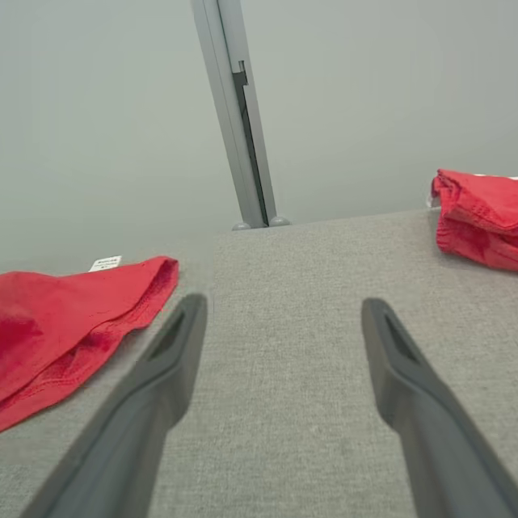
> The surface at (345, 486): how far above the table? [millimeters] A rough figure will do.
0 mm.
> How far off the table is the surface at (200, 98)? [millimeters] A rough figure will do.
77 mm.
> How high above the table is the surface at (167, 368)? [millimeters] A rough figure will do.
113 mm.
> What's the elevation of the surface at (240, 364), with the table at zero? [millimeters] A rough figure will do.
0 mm.
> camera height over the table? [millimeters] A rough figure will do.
169 mm.
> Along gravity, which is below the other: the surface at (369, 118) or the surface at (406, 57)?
The surface at (369, 118).
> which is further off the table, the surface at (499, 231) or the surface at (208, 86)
The surface at (208, 86).
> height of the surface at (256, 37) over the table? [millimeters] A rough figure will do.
144 mm.
